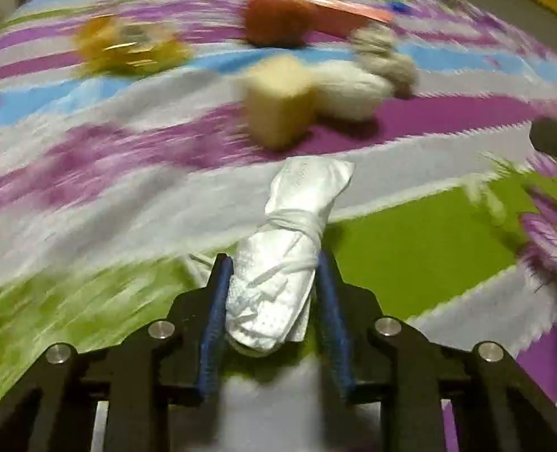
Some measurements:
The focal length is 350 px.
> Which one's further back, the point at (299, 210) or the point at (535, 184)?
the point at (535, 184)
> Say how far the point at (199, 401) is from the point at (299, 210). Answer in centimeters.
8.0 cm
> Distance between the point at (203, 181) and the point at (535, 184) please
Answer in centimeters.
22.5 cm
